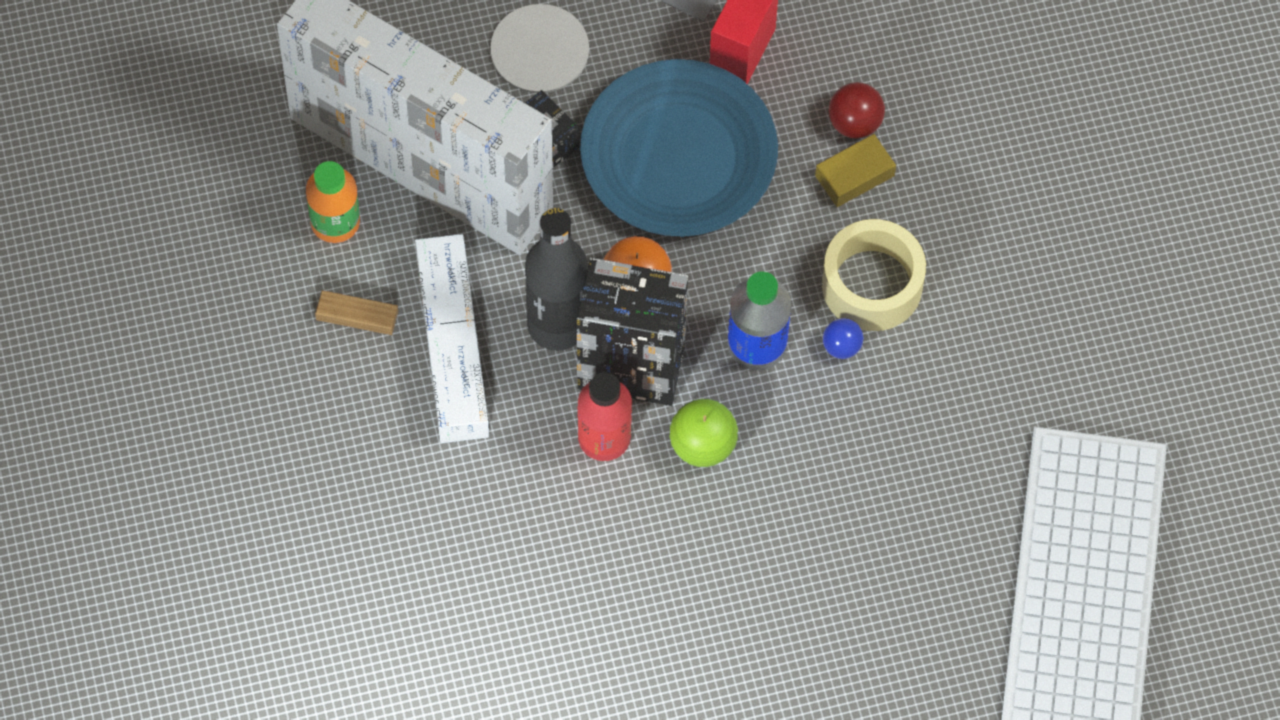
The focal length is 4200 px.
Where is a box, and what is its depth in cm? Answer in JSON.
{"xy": [451, 338], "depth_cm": 410.6}
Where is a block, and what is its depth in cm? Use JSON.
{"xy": [855, 170], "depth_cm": 419.9}
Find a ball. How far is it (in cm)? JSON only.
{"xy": [843, 338], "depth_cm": 411.3}
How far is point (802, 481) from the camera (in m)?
4.093
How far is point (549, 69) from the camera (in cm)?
426.7
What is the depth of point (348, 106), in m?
4.128
